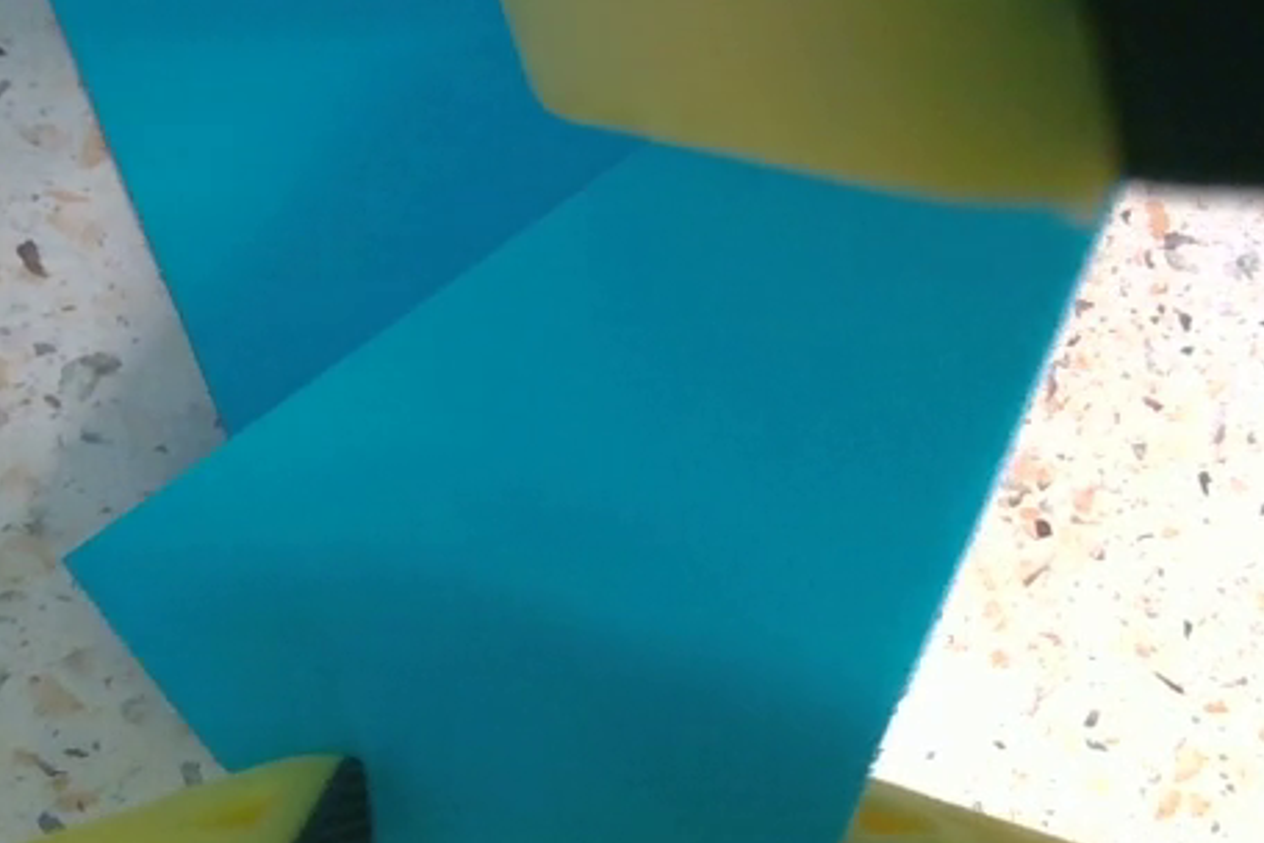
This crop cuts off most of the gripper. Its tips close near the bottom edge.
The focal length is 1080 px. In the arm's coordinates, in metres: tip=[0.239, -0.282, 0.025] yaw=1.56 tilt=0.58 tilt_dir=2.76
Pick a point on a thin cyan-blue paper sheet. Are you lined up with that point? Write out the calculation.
Thin cyan-blue paper sheet: pixel (613, 747)
Going straight down, the gripper lands at: (557, 808)
Error right in the image: about 0.001 m
Error up in the image: about 0.008 m
Image right, in the arm's axes = (cos(yaw), sin(yaw)) = (cos(1.56), sin(1.56)) = (0.011, 1.000)
Image up, in the arm's axes = (-sin(yaw), cos(yaw)) = (-1.000, 0.011)
Move = error right * image right + error up * image up = 0.001 * (0.011, 1.000) + 0.008 * (-1.000, 0.011) = (-0.008, 0.001) m
New position = tip + move = (0.239, -0.282) + (-0.008, 0.001) = (0.231, -0.281) m
Length of the move = sqrt((-0.008)^2 + 0.001^2) = 0.008 m
Lined up (within 0.02 m)? 0.008 < 0.02, so yes
